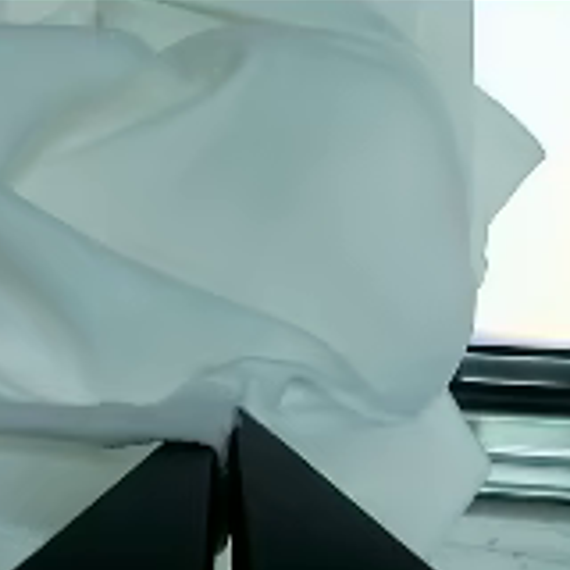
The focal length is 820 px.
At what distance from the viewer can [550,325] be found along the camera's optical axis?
1.147ft

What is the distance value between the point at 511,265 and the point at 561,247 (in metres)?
0.02

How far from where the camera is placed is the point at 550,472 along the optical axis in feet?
1.18

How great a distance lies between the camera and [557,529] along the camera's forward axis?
0.36 m

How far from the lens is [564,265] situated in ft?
1.13

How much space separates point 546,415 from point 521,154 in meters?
0.11

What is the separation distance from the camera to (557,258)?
34.5 cm

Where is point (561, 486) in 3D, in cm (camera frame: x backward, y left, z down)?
(-36.0, -11.9, 8.7)

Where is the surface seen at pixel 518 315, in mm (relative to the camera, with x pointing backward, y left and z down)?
(-350, -97, 13)

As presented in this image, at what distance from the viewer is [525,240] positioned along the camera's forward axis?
34.4cm

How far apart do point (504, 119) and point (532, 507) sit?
166mm

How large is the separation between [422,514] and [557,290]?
0.11 meters

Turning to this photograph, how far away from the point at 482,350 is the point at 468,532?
82 mm

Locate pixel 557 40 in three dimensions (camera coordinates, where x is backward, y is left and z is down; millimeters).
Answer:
(-330, -103, -93)

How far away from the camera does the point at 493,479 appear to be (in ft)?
1.18

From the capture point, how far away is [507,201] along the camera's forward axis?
0.34 meters

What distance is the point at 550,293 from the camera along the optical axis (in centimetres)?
34.7
